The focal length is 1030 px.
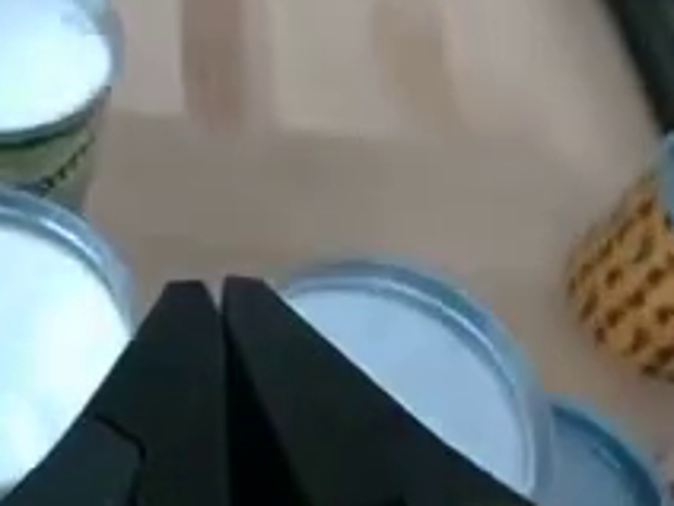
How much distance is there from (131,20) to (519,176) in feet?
0.601

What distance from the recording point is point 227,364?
0.286 feet

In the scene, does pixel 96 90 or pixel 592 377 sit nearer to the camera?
pixel 96 90

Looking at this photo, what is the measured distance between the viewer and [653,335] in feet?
1.200

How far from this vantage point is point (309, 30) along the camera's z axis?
0.491 metres

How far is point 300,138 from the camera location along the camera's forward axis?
0.389 meters

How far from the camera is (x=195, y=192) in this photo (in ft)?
1.175

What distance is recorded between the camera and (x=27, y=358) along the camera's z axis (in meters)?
0.198

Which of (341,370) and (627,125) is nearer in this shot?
(341,370)

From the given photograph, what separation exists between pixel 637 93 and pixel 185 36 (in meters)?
0.221

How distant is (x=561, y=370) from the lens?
368mm

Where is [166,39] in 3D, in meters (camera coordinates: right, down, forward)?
(-0.077, -0.097, 0.460)

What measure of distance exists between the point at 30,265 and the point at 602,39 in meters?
0.408

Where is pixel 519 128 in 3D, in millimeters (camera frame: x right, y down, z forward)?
(80, -57, 494)

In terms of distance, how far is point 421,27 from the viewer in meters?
0.516

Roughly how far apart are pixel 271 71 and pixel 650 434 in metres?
0.214

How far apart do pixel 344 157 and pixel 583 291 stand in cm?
9.3

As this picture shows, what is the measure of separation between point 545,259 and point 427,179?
0.049 meters

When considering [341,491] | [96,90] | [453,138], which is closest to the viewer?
[341,491]

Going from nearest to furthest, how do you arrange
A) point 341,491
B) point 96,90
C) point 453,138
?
point 341,491 < point 96,90 < point 453,138

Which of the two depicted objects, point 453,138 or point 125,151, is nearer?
point 125,151

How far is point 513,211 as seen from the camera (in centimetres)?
40.2

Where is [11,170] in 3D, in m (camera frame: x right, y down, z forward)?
(-0.076, -0.019, 0.232)
